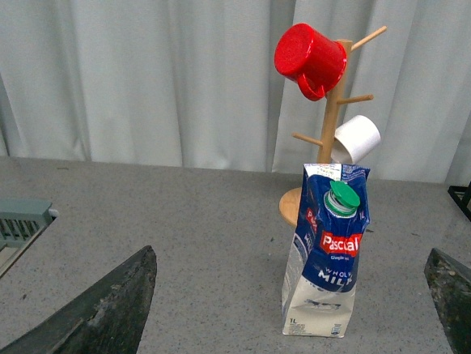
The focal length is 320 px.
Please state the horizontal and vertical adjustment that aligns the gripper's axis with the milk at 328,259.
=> 5.3 cm right, 12.6 cm down
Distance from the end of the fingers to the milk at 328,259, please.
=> 20.0 cm
